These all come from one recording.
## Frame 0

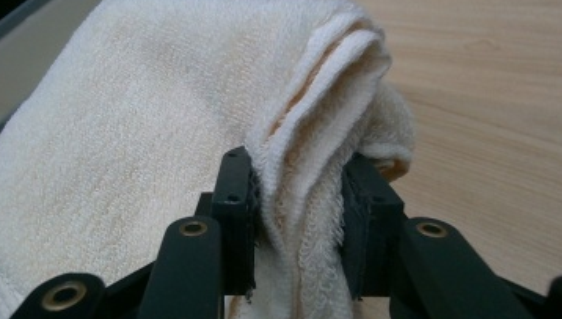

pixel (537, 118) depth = 19.5 cm.
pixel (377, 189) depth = 7.9 cm.
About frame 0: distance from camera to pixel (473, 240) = 16.9 cm.
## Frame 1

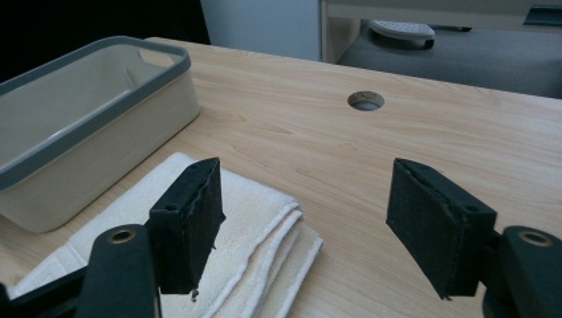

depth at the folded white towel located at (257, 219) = 21.2 cm.
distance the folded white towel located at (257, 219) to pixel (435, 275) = 14.8 cm.
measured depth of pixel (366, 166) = 30.6 cm.
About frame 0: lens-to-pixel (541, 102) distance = 20.0 cm.
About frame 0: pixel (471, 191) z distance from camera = 18.2 cm.
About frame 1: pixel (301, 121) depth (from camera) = 37.5 cm.
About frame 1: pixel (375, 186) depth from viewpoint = 28.6 cm.
